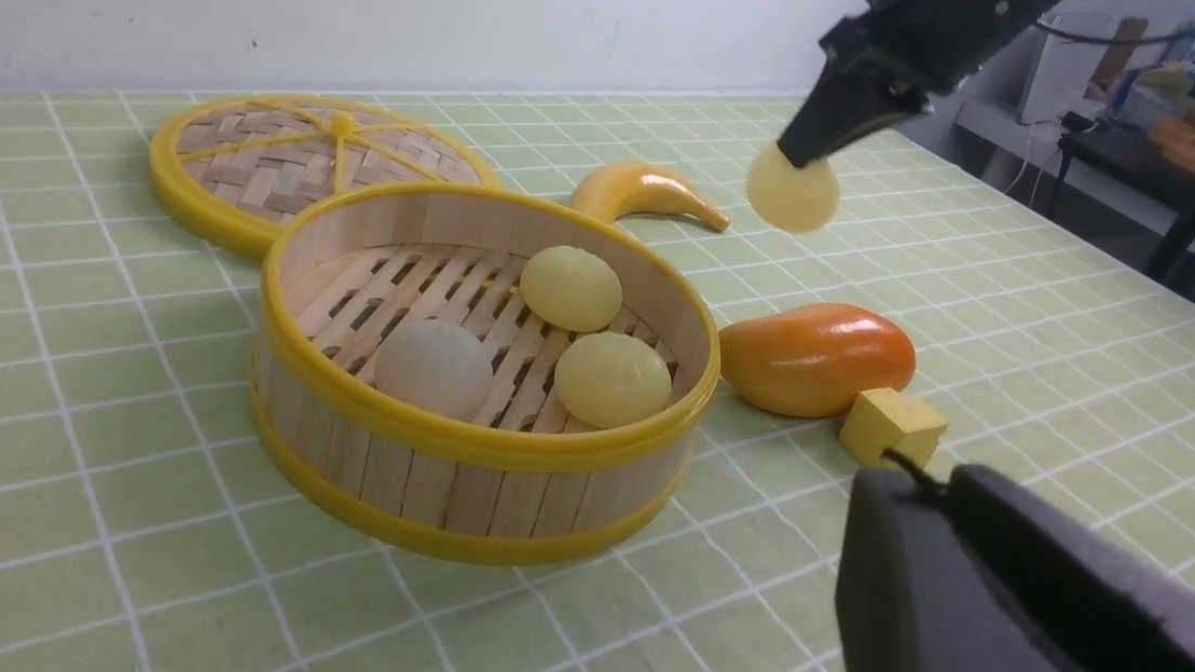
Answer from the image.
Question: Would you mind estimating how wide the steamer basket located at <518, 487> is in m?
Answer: 0.195 m

